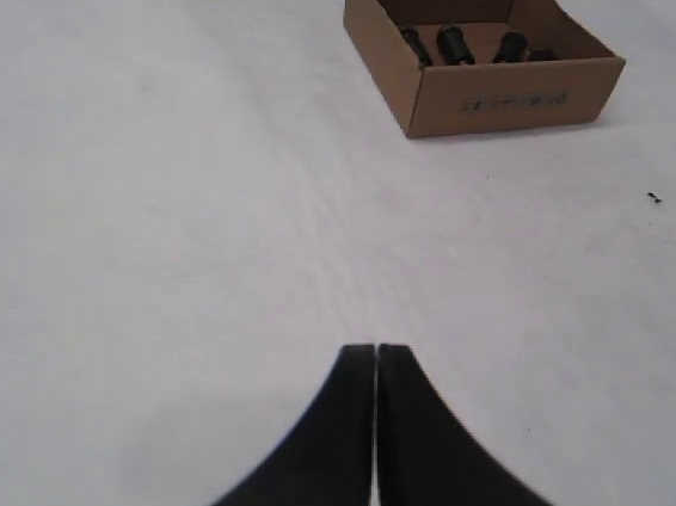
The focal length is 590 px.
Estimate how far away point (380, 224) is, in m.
0.343
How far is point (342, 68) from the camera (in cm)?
45.8
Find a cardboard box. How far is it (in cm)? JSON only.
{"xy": [436, 100], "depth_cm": 38.3}
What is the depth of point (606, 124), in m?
0.455
